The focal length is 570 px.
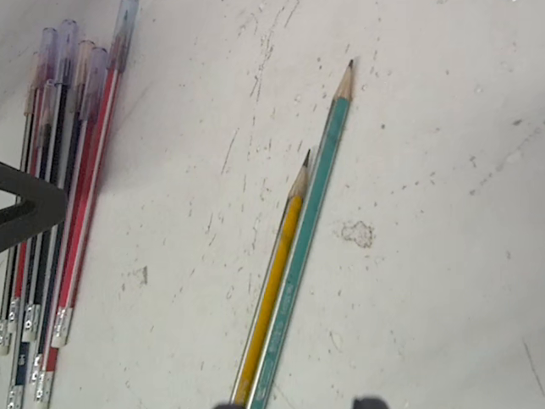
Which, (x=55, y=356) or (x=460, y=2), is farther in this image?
(x=55, y=356)

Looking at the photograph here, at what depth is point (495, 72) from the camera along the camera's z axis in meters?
0.196

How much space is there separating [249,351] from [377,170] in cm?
8.7

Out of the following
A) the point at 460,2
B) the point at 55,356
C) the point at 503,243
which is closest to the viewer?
the point at 503,243

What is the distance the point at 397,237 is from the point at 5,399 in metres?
0.270

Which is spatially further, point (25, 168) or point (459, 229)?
point (25, 168)

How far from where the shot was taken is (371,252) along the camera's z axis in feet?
0.718

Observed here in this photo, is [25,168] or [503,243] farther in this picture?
[25,168]

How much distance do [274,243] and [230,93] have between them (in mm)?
79

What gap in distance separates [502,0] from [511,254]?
0.280ft

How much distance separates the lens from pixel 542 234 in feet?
0.592

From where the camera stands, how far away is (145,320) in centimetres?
29.5

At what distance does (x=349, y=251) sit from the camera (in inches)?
8.85

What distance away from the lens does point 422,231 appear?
207 millimetres

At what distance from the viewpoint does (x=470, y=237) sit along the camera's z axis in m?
0.195

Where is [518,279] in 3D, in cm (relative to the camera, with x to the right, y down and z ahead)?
(7.8, 2.1, 18.4)

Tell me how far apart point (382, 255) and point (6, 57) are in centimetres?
38.7

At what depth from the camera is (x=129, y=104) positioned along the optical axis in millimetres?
340

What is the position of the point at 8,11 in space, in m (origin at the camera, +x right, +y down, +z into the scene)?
(-0.230, -0.158, 0.484)

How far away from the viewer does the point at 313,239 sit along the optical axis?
23.6 centimetres

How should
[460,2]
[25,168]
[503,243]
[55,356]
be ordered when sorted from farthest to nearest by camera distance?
[25,168], [55,356], [460,2], [503,243]

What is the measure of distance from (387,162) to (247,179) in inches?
2.86

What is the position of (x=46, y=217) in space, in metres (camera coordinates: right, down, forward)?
(-0.114, 0.004, 0.297)
